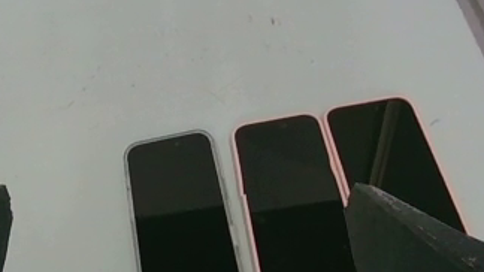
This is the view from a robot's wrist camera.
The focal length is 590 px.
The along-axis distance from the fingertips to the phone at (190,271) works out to 11 cm.
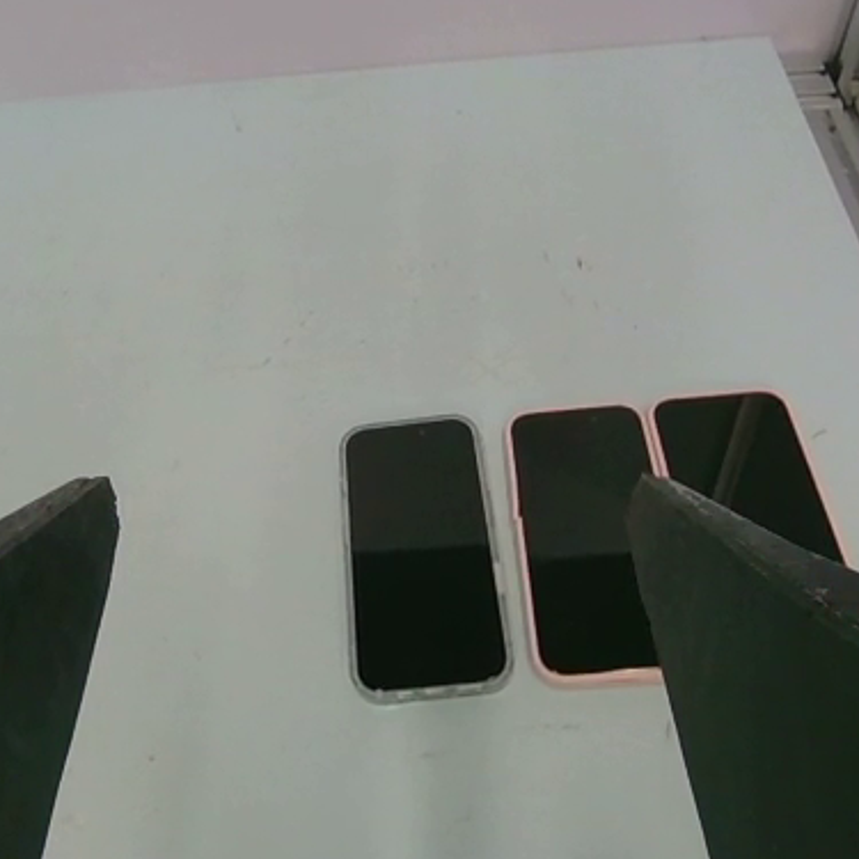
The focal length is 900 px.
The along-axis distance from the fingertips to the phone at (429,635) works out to 10 cm.
